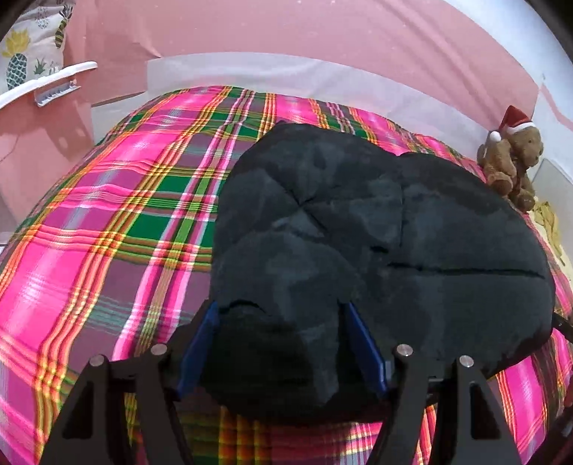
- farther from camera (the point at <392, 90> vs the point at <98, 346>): point at <392, 90>
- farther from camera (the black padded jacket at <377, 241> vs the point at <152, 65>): point at <152, 65>
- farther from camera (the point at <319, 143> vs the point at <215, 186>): point at <215, 186>
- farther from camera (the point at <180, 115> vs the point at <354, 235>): point at <180, 115>
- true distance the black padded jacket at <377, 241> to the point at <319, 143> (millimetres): 96
